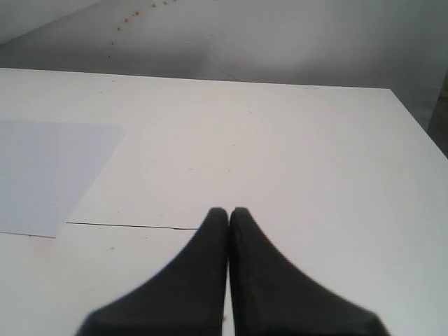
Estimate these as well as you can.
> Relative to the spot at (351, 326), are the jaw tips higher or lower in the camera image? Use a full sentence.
In the camera image, the jaw tips appear higher than the spot at (351, 326).
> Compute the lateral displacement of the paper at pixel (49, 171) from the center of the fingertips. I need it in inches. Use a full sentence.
The lateral shift required before the jaws line up with the paper at pixel (49, 171) is 8.2 inches to the left.
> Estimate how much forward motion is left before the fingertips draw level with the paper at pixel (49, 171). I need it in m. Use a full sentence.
Depth-wise, along the approach, the paper at pixel (49, 171) lies in front of the fingers by 0.286 metres.
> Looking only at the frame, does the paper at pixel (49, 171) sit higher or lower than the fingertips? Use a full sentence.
The paper at pixel (49, 171) is higher in the frame.
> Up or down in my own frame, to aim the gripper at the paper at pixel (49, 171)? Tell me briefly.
It's down in the gripper's frame.
